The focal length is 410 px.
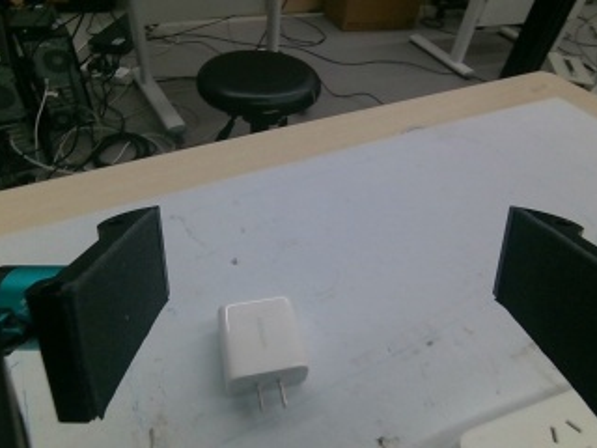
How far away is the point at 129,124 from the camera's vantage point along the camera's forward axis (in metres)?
1.53

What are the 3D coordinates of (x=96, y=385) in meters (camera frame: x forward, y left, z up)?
(0.068, 0.034, -0.027)

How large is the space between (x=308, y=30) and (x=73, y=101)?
144.1 cm

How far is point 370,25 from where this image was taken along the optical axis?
241.8 centimetres

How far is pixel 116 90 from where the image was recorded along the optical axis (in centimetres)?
169.0

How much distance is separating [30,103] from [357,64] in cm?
148.7

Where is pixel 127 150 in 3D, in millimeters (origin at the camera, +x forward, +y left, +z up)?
(1404, 596, 257)

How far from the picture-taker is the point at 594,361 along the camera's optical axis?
0.07 metres

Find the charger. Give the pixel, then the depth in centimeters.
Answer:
[262, 340], 23.2 centimeters

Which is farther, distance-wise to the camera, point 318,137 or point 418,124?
point 418,124

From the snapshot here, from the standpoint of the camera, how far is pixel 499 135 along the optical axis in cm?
46.9

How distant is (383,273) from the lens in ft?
1.02

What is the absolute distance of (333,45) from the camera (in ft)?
7.28

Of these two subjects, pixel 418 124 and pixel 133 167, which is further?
pixel 418 124

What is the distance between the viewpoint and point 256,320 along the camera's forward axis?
241mm

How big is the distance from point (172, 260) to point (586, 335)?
26.8cm

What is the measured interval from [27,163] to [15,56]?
31.7 centimetres
